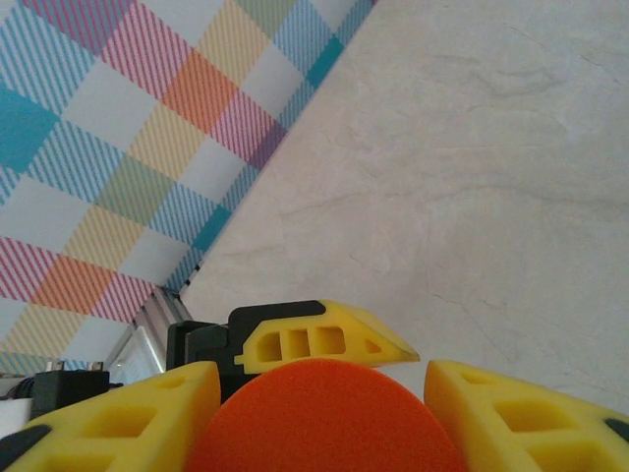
Query: Next, the distance between the round orange cap at (324,418) and the point at (368,286). Report lengths in millimeters. Just the number.
Result: 346
Query: What depth does the camera see the round orange cap at (324,418) at? Report lengths in millimeters. Just the number.
Result: 71
Query: Could you estimate how far the point at (323,95) is from the camera? Report lengths in millimeters. Just the number.
Result: 578
Query: How far away does the point at (607,273) sit from the point where this was shot? Report lengths in millimeters. Just the number.
Result: 288
Query: Check whether the distance from the camera to the point at (498,77) is below 1000mm.
Result: Yes.
Query: Between the point at (451,265) and the point at (112,196), which is further from where the shot was taken?
Result: point at (112,196)
Query: Estimate depth: the point at (123,324). Report lengths in millimeters. Just the number.
Result: 660
